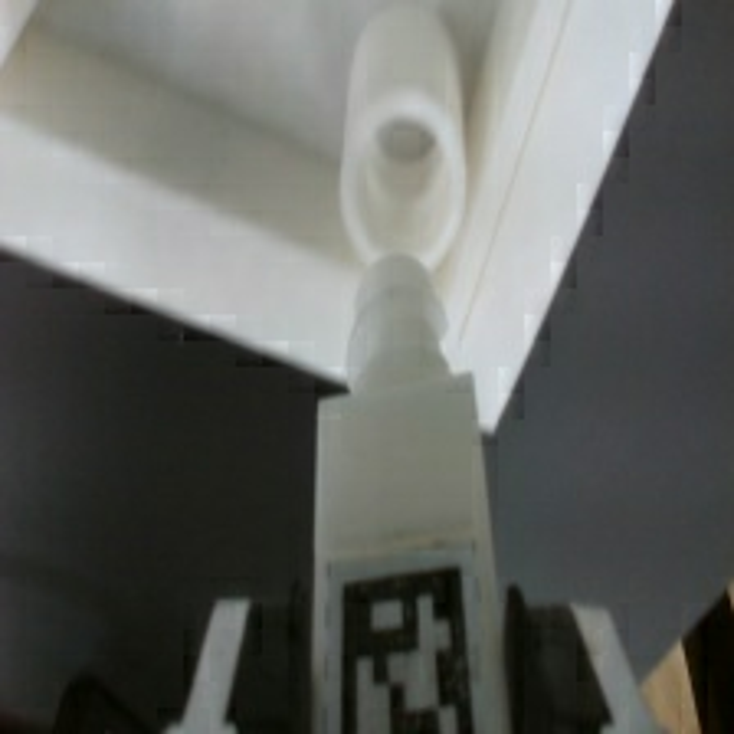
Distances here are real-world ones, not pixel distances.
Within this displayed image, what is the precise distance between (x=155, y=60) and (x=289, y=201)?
0.152 feet

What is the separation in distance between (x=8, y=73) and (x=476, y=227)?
13.0 centimetres

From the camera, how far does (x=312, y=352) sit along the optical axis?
0.531 ft

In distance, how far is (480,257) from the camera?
0.476 feet

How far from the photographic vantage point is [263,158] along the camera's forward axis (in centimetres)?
15.6

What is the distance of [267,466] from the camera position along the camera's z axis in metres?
0.23

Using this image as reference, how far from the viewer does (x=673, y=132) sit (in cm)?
15.6

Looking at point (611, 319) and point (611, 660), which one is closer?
point (611, 660)

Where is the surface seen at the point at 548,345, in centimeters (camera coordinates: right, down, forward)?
(6.6, -0.3, 19.4)

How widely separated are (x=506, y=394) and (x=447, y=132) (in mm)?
60

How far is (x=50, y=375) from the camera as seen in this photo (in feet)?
0.71

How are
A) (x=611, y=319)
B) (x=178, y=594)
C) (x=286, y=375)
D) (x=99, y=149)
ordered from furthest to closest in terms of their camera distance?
(x=178, y=594) → (x=286, y=375) → (x=611, y=319) → (x=99, y=149)

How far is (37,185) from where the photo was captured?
143mm

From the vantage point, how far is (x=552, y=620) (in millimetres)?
76

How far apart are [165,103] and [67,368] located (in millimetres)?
100

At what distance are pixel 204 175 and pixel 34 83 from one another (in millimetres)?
48

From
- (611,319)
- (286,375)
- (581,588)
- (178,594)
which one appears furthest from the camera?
(178,594)

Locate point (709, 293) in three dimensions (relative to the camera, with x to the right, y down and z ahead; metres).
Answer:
(0.117, -0.013, 0.180)

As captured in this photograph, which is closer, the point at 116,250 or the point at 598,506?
the point at 116,250

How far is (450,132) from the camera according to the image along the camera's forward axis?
0.13 m

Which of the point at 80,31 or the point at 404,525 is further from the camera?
the point at 80,31

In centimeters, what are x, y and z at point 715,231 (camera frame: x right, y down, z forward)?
(11.2, -2.4, 16.9)
